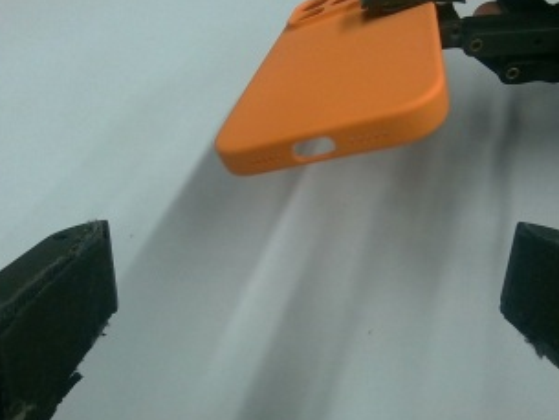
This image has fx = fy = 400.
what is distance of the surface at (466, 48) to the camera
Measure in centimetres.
About 17.3 cm
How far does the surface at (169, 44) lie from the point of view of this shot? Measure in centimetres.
About 29.6 cm
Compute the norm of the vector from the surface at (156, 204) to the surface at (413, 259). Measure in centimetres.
About 14.1 cm
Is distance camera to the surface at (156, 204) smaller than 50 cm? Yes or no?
Yes
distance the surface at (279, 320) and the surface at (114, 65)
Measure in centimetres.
About 21.3 cm
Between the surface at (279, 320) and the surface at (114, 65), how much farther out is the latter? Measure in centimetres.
About 9.1 cm
